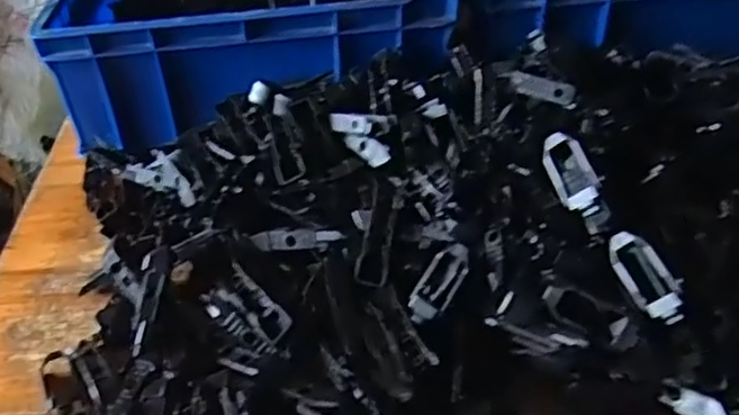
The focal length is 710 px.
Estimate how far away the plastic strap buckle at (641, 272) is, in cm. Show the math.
Edges: (613, 235), (679, 320)
True span: about 5.6 cm
Span in the image = sqrt((679 - 613)^2 + (320 - 235)^2) = 108 px
Depth = focal length * true span / span in the image = 710 * 5.6 / 108 = 36.8 cm
